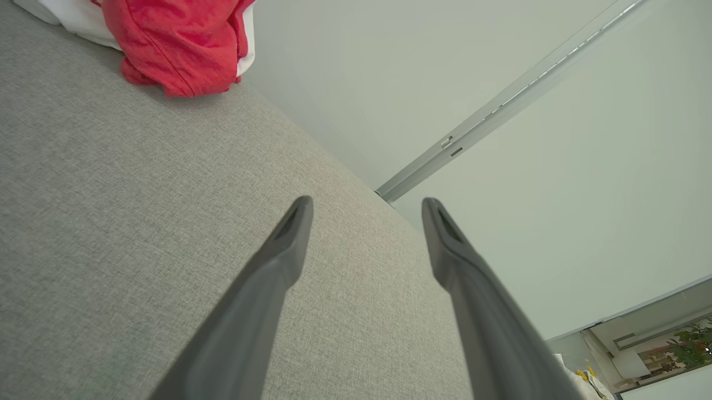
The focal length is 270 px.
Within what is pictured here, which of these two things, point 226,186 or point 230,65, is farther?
point 230,65

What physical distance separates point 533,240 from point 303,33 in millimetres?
914

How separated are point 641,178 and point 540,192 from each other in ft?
0.92

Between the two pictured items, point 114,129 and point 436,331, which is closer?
point 114,129

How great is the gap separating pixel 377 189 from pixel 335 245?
0.53 metres

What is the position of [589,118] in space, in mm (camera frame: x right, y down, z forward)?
(596, -185, 663)

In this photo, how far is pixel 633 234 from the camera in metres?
0.83

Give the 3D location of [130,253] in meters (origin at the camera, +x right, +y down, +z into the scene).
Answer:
(-0.137, 0.038, 0.160)

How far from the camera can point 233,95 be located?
0.34 m

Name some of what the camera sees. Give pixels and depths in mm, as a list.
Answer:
- garment (177, 44): 222 mm

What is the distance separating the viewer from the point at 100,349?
12.8 cm

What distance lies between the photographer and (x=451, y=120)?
27.17 inches

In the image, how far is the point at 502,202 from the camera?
0.81m

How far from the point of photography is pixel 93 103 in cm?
19.6

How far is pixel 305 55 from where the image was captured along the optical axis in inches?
24.76

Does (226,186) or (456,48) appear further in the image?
(456,48)

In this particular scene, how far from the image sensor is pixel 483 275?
72 mm

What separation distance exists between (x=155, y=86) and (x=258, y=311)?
0.28 meters
